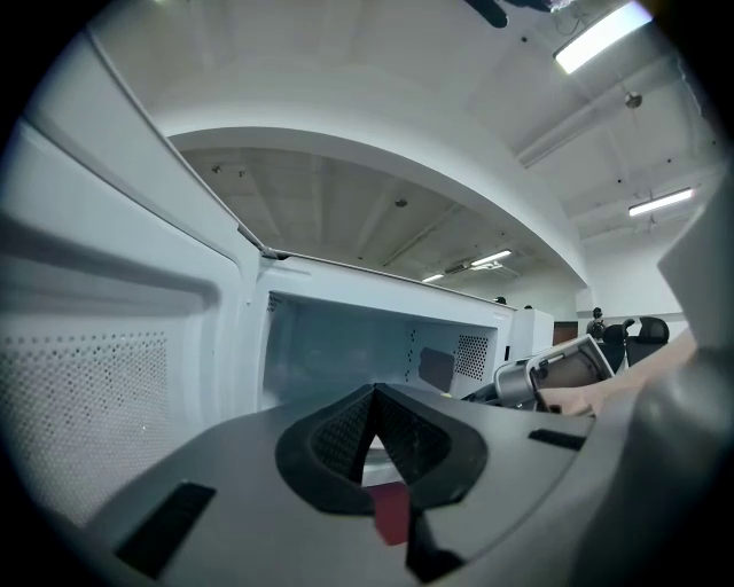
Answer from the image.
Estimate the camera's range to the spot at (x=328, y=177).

About 233.6 centimeters

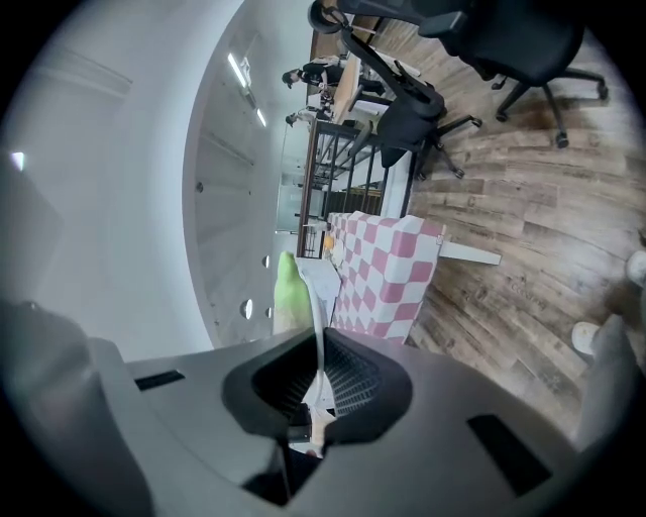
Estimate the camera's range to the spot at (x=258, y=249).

About 533.6 centimeters

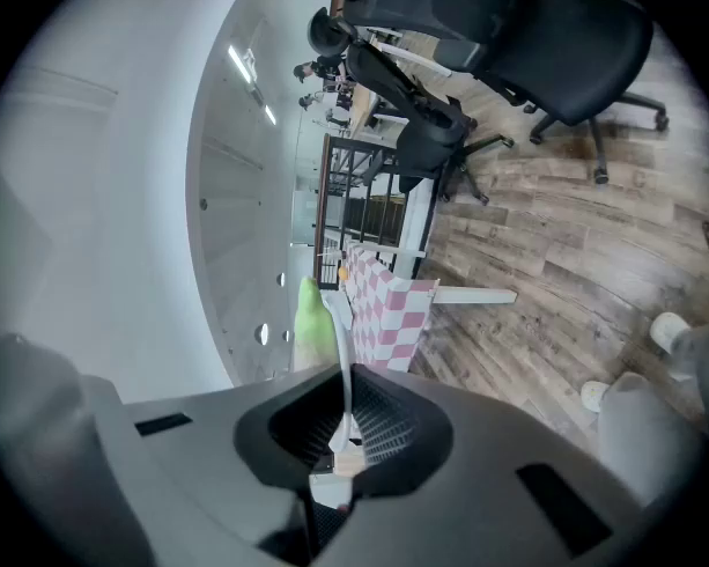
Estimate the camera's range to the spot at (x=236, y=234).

About 345.9 centimeters

